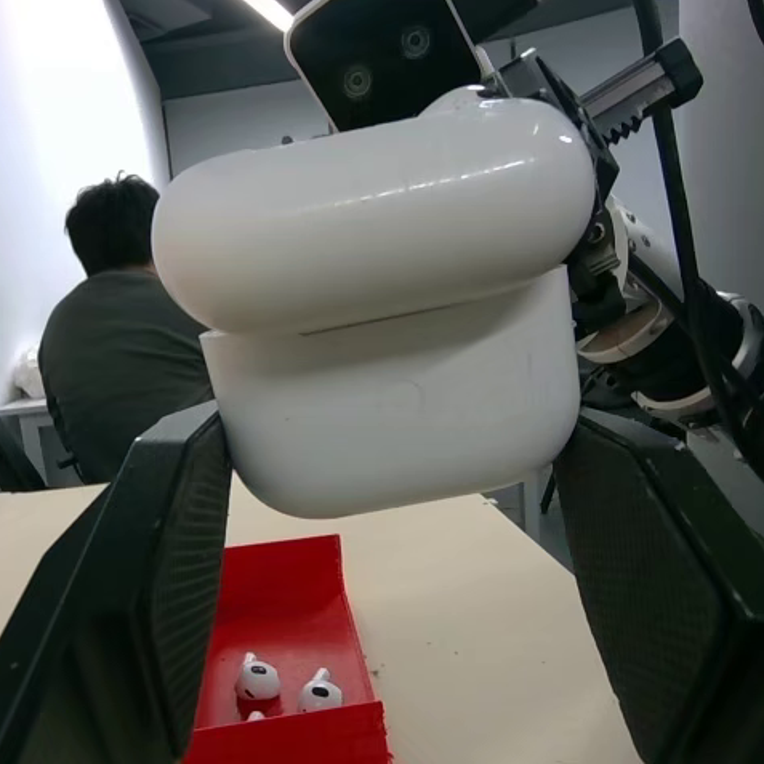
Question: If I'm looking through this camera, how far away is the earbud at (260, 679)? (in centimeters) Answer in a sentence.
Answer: The depth of the earbud at (260, 679) is 26.2cm.

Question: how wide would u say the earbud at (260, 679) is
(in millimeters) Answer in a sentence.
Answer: The span of the earbud at (260, 679) from edge to edge is 17mm.

